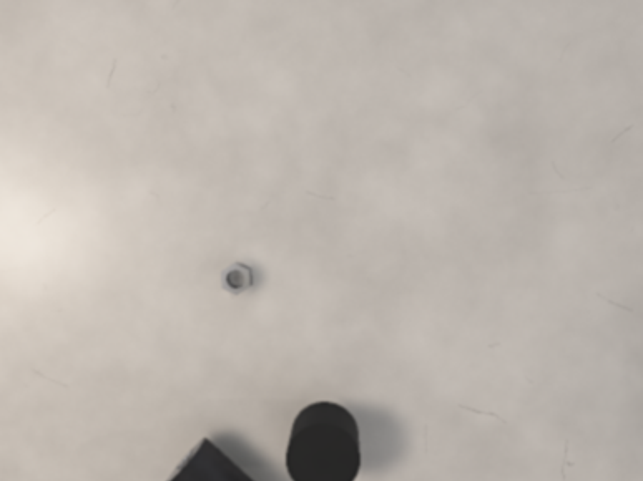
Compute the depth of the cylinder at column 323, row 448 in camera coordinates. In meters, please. 0.290
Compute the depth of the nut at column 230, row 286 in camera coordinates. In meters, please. 0.311
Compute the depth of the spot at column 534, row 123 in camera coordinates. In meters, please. 0.306
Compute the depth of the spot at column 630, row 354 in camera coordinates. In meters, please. 0.312
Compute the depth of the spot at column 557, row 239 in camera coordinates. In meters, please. 0.309
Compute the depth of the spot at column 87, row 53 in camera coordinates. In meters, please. 0.313
